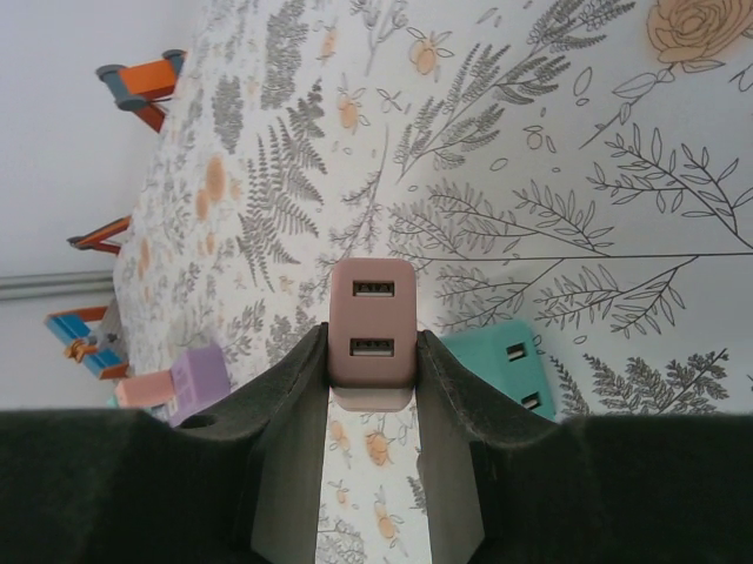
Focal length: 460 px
width of the pink plug @ (372,300): 2.4 centimeters.
the pink plug @ (372,300) actual length: 4.6 centimeters.
the pink plug @ (372,300)–the teal plug @ (500,353) distance: 5.4 centimeters.
